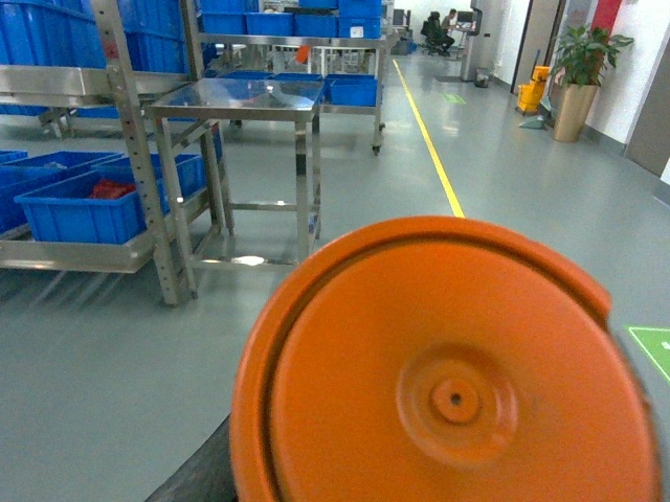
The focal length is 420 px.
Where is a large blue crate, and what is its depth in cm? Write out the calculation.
Position in the image: (61, 213)
Edge pixels: (32, 232), (138, 196)
Apparent size = √((138 - 32)² + (232 - 196)²) = 112 px
Actual size ≈ 36.5 cm
Depth = focal length × actual size / apparent size = 420 × 36.5 / 112 = 136.9 cm
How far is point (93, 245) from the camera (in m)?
1.410
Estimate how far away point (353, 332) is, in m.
0.087
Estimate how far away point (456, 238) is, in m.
0.088
